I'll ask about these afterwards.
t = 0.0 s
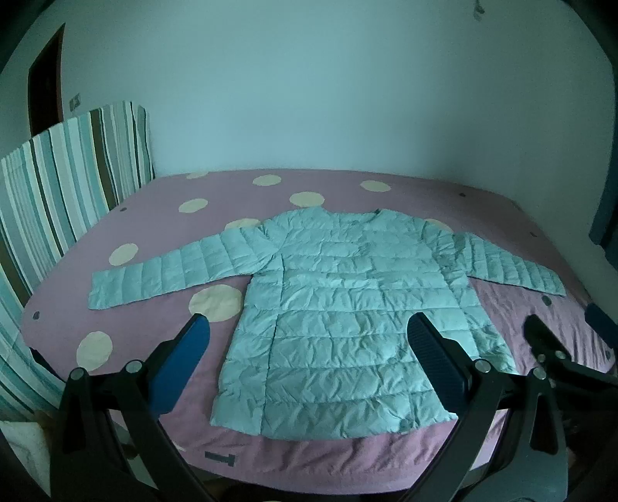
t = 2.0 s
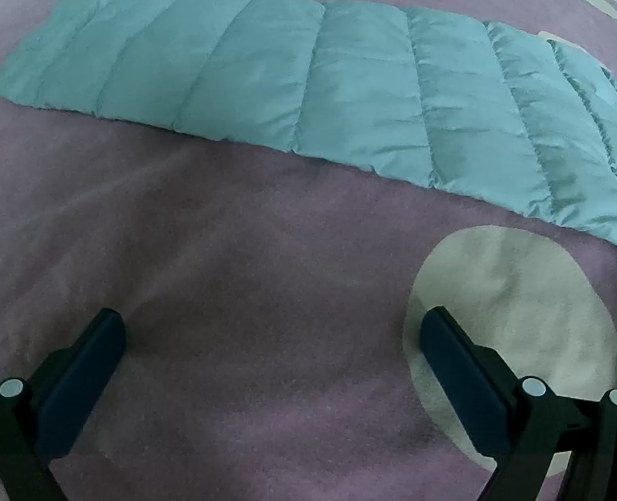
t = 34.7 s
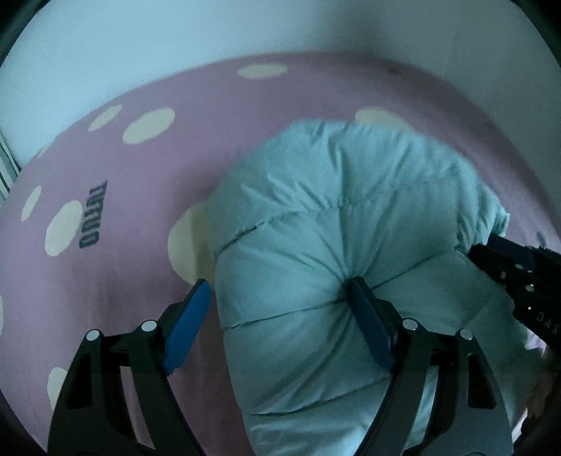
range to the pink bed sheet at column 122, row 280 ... 15.6 centimeters
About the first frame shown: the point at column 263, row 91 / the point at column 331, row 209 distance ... 55.9 centimeters
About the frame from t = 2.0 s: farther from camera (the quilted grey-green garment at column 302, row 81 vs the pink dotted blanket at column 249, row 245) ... The quilted grey-green garment
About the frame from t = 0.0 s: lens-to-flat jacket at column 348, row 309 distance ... 28.3 centimeters
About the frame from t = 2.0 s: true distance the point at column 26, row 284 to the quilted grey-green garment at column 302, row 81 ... 14.6 centimeters
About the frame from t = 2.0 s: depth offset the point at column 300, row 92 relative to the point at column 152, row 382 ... 3.9 centimeters
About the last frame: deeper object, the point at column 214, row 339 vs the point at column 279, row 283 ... The point at column 214, row 339
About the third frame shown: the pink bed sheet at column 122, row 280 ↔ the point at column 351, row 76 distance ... 51.5 centimeters
